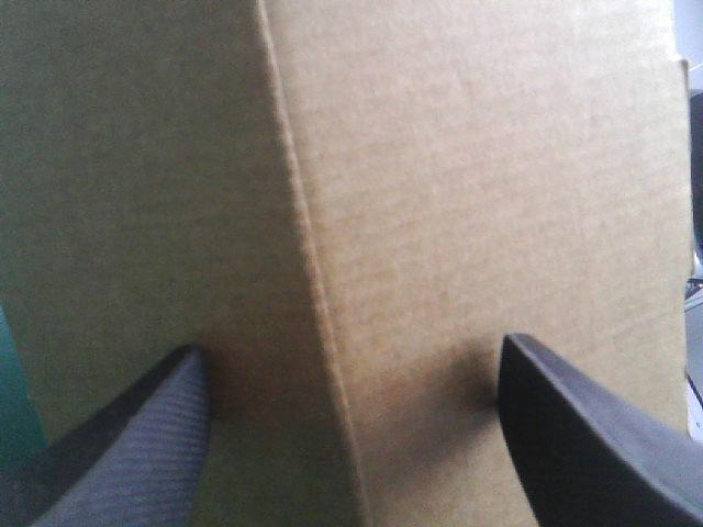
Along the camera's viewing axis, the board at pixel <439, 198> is 0.114 metres out.
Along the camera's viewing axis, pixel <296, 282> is 0.104 metres out.
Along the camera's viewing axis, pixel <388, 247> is 0.109 metres out.
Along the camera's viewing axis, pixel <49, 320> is 0.146 metres out.
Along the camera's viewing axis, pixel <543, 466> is 0.097 metres out.
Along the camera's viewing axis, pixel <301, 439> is 0.112 metres out.
